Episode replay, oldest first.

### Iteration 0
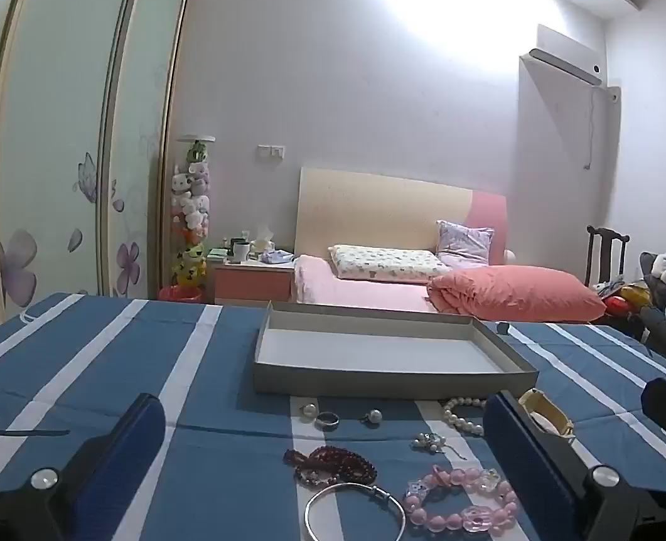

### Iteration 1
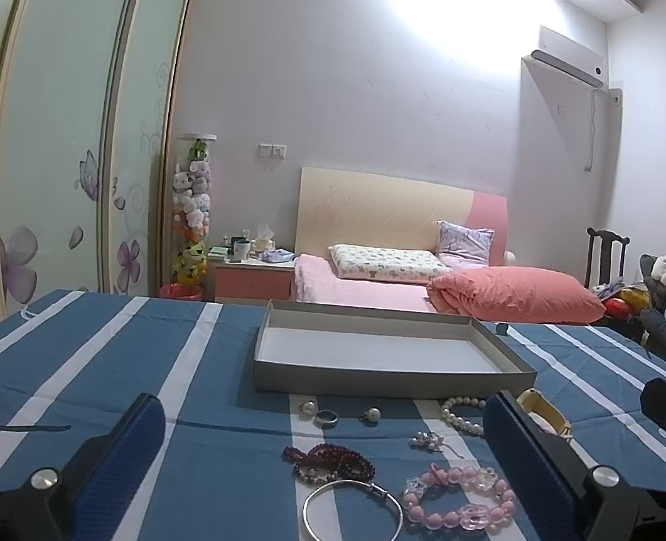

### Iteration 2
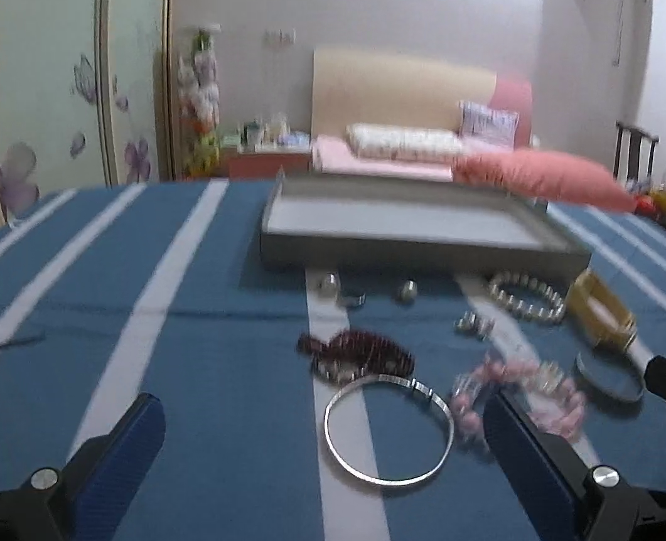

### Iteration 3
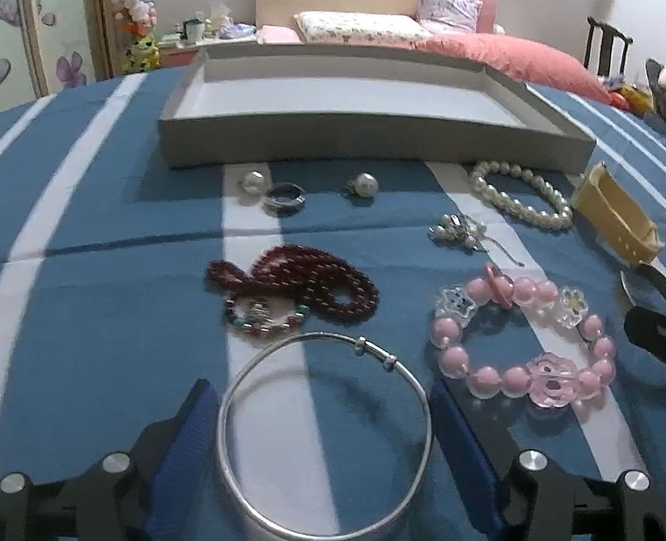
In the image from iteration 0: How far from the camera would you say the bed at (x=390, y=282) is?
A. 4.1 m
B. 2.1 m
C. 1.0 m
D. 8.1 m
B. 2.1 m
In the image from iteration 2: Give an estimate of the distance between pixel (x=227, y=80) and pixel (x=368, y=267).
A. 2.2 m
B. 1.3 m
A. 2.2 m
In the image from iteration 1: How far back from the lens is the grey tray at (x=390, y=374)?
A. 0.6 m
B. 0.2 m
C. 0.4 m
C. 0.4 m
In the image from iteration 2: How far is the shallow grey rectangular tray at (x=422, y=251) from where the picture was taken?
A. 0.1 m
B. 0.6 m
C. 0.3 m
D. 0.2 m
C. 0.3 m
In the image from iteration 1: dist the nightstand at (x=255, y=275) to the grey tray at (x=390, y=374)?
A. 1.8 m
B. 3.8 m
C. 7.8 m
A. 1.8 m
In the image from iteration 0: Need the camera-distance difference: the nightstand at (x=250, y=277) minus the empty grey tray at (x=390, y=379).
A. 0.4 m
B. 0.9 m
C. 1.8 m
C. 1.8 m
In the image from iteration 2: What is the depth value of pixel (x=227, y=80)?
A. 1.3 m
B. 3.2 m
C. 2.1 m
C. 2.1 m
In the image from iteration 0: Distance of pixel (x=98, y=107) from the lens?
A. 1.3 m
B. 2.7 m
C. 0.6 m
A. 1.3 m
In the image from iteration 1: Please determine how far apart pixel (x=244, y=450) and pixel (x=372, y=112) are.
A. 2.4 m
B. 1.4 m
A. 2.4 m
